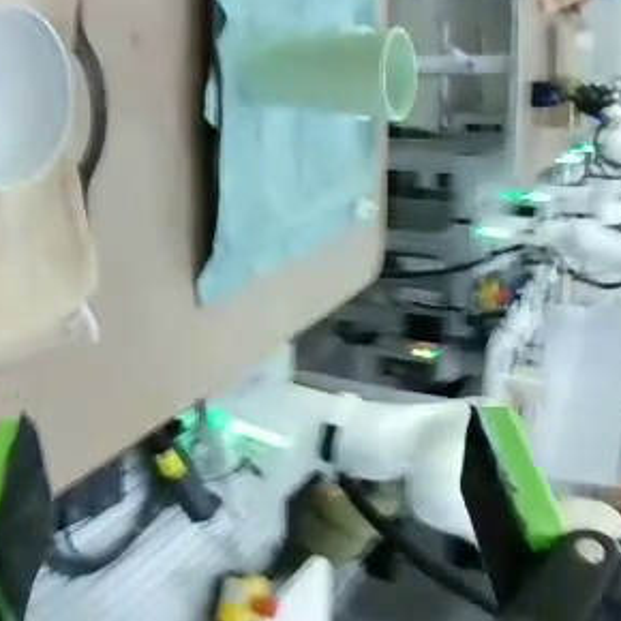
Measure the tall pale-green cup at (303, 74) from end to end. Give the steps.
Physical size ≈ 17.6 cm
Edge pixels: (238, 74), (416, 74)
Size in the image = 416 - 238 = 178 px
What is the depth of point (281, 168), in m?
0.858
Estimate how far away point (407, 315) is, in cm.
264.8
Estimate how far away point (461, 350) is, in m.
2.770
